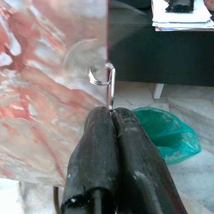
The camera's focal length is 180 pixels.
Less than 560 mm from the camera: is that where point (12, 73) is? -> Yes
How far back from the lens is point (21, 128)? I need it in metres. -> 0.42 m
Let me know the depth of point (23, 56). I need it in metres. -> 0.28 m
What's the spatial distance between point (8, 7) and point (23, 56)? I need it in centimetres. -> 7 cm
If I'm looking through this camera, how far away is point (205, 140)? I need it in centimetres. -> 105 cm
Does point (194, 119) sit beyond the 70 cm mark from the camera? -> Yes
